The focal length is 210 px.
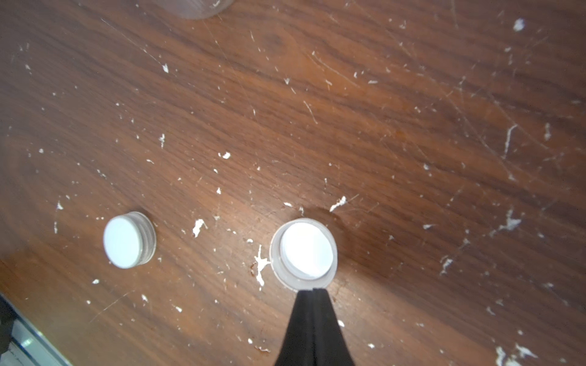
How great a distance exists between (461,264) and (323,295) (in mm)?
84

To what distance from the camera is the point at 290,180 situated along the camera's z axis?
136 millimetres

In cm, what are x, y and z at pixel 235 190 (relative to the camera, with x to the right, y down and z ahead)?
(-4.8, 0.4, 14.7)

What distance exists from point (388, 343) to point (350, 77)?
0.503 feet

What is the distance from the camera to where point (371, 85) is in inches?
4.80

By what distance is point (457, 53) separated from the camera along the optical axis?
11.1 cm

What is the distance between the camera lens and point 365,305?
127 millimetres

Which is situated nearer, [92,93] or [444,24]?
[444,24]

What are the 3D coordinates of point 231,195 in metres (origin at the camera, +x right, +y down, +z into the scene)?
(-0.051, 0.007, 0.148)

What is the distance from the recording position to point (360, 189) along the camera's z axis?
12.5 cm

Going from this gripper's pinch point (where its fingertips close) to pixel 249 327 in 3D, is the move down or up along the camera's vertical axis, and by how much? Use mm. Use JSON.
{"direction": "down", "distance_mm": 46}

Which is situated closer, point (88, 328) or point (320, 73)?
point (320, 73)

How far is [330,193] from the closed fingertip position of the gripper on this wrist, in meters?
0.06

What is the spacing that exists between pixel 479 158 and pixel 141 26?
0.25 meters

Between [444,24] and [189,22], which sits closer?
[444,24]

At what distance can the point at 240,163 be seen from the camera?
0.476 ft

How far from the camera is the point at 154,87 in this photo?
16.1 centimetres

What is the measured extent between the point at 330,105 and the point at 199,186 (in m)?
0.11

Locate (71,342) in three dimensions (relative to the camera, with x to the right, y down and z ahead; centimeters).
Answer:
(-22.3, 14.1, 19.7)

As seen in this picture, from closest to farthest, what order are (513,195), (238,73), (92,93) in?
(513,195) → (238,73) → (92,93)

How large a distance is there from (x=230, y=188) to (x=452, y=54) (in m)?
0.15

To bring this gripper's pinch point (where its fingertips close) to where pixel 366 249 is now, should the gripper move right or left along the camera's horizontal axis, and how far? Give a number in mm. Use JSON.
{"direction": "right", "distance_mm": 38}

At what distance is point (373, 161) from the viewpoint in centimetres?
12.3

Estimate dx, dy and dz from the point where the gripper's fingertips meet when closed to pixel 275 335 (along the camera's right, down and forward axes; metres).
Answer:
(-0.020, 0.048, 0.048)

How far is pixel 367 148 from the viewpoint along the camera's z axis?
12.4 centimetres

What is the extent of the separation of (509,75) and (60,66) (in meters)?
0.34

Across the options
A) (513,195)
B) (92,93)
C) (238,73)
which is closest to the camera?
(513,195)
